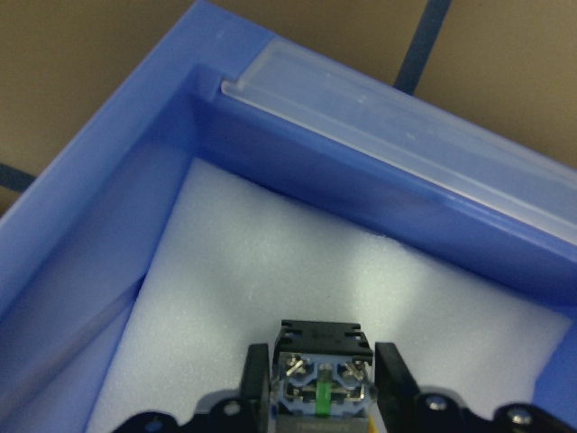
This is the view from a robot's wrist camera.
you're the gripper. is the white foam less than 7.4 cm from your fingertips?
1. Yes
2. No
1
